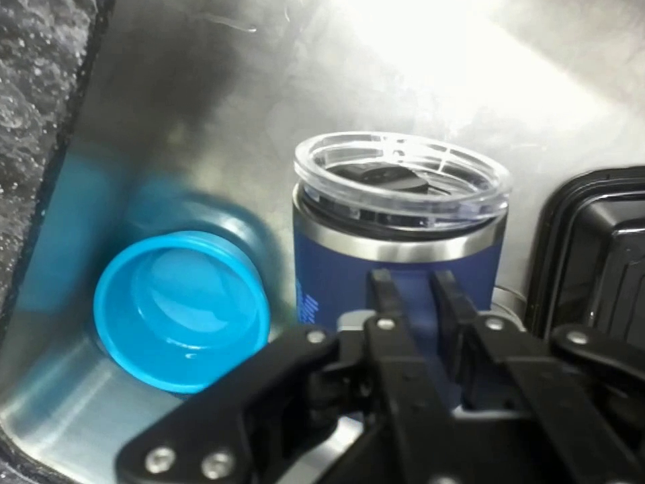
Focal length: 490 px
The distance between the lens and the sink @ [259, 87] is 327 mm.
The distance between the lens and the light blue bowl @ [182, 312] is 381 mm.
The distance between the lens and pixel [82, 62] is 192 mm.
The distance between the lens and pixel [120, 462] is 80 mm.
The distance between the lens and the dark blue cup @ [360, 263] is 177 mm.
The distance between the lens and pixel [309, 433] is 120 mm.
